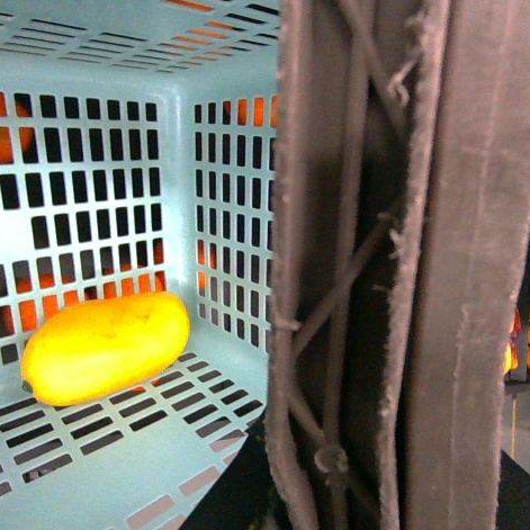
- For a two-finger grasp, how wide is the orange-yellow mango at pixel (104, 348)? A rough figure will do. Tell me briefly.
- The real width of the orange-yellow mango at pixel (104, 348) is roughly 2 inches.
- Guess the length of the orange-yellow mango at pixel (104, 348). A rough figure will do. Tell me briefly.
- The estimated length of the orange-yellow mango at pixel (104, 348) is 4 inches.
